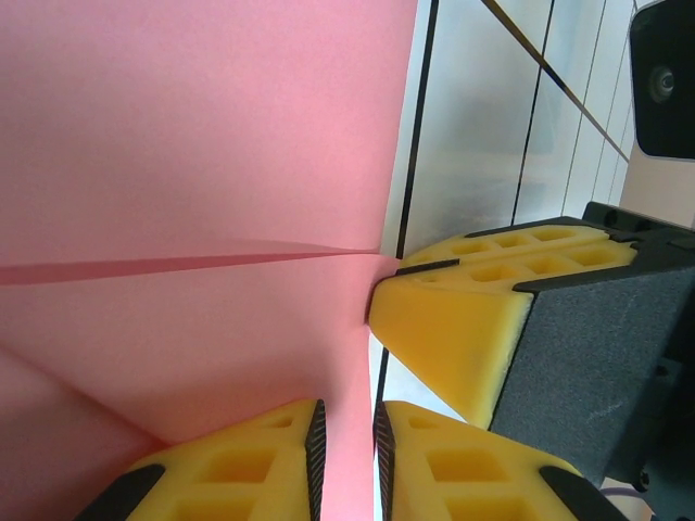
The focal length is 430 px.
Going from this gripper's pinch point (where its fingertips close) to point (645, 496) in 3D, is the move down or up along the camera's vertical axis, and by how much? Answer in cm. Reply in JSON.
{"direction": "down", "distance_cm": 2.7}

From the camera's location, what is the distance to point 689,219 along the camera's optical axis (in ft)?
1.722

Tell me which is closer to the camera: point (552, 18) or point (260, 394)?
point (260, 394)

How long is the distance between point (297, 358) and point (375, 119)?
0.060 m

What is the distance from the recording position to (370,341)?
0.125 metres

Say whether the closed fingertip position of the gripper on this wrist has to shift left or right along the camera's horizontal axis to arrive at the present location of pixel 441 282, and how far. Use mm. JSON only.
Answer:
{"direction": "right", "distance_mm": 22}

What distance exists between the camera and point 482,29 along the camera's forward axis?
0.455 feet

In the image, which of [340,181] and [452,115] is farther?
[452,115]

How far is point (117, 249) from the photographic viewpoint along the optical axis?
6.2 centimetres

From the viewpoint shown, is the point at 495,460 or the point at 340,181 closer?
the point at 495,460

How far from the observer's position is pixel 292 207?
8.9 cm

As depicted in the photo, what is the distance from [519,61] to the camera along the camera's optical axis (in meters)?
0.170

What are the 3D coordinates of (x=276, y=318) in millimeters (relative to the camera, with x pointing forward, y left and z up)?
(91, 15, -12)

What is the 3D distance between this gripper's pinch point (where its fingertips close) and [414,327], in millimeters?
27

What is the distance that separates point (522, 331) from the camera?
0.295ft

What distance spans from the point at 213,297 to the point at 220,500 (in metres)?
0.033

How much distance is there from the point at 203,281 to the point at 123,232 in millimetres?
17

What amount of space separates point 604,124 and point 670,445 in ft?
0.991

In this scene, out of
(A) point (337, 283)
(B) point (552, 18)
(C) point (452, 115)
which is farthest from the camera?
(B) point (552, 18)

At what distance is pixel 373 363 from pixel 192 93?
0.291ft

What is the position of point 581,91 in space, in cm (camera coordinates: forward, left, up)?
(25.8, -14.3, 10.4)

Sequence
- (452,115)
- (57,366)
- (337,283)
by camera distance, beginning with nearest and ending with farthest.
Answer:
(57,366)
(337,283)
(452,115)

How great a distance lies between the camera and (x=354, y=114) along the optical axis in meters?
0.098

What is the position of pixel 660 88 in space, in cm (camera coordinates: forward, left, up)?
(12.3, -9.1, 5.1)

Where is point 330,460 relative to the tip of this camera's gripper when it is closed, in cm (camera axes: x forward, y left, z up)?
(2.6, 0.6, -2.1)

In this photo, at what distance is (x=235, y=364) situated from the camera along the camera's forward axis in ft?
0.278

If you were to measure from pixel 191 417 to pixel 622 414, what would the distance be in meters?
0.096
